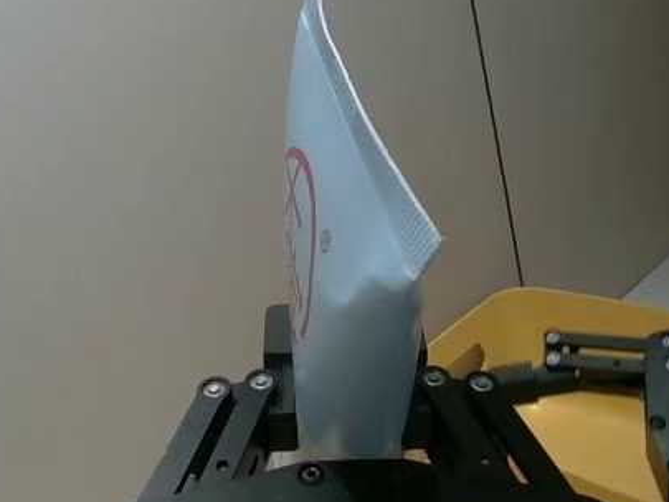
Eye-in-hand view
**Question:** Depth ordering question: point <668, 468> in front of point <9, 213> relative to the camera?
(1) No (2) Yes
**Answer:** 2

**Question:** Does point <240, 423> appear deeper in the image than point <456, 20>?
(1) Yes (2) No
**Answer:** 2

**Question:** Straight-line distance, point <9, 213> to point <564, 70>?
(1) 1298 mm (2) 841 mm (3) 544 mm (4) 353 mm
**Answer:** 3

**Question:** How far does the camera sit from point <142, 263>?
(1) 402 mm (2) 725 mm
**Answer:** 1

**Question:** does point <488, 265> sit further than 1000 mm away from the lens
(1) No (2) Yes
**Answer:** 1

**Question:** How far are point <240, 423> and point <456, 20> from each other?
(1) 748 mm (2) 484 mm
**Answer:** 2

**Question:** Measure how far point <488, 265> and point <142, 263> are from each other.
(1) 1417 mm (2) 885 mm (3) 345 mm (4) 553 mm
**Answer:** 3

**Question:** How far is point <564, 70> from where the picture was taken?
(1) 354 mm (2) 1235 mm (3) 2308 mm (4) 661 mm
**Answer:** 4

